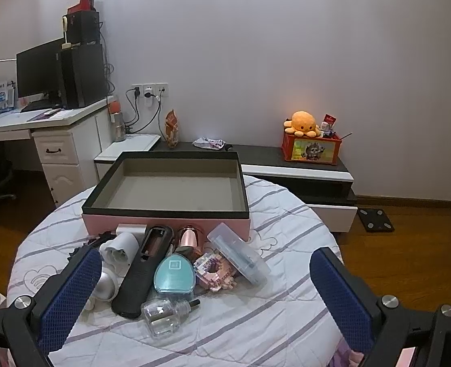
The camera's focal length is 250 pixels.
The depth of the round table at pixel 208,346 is 0.241 m.
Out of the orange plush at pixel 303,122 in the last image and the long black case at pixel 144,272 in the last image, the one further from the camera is the orange plush.
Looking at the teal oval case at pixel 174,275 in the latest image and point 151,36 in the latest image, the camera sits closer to the teal oval case at pixel 174,275 in the latest image.
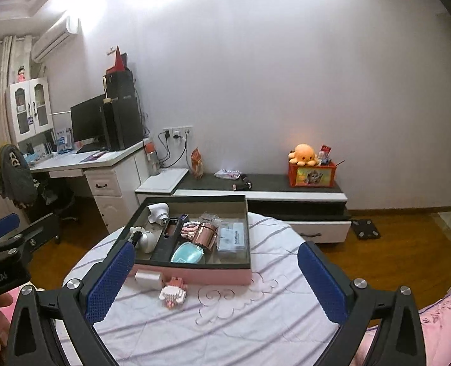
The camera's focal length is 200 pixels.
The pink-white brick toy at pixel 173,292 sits 0.285 m from the camera.
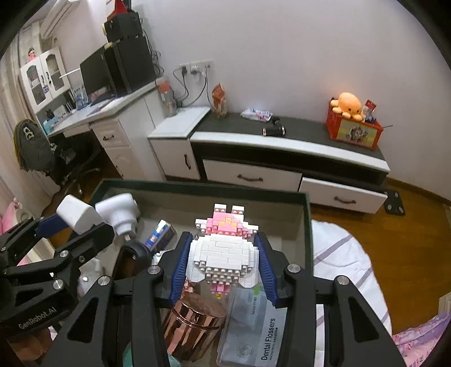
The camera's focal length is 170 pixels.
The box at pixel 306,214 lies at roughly 0.151 m from the camera.
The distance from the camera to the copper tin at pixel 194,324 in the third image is 0.098 m.
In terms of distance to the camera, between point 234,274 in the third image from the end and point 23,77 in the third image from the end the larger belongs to point 23,77 in the third image from the end.
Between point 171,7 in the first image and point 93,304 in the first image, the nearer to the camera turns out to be point 93,304 in the first image.
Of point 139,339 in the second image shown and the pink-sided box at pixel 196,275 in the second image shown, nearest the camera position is point 139,339 in the second image shown.
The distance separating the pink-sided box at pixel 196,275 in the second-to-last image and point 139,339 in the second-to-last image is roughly 0.156 m.
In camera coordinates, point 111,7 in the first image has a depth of 1.179 m.
